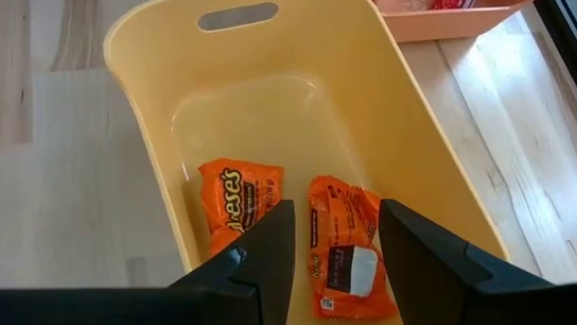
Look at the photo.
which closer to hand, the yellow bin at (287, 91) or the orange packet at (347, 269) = The orange packet
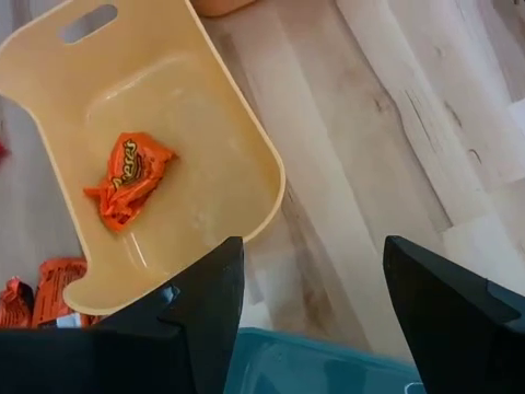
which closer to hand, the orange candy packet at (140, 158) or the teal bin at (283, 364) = The teal bin
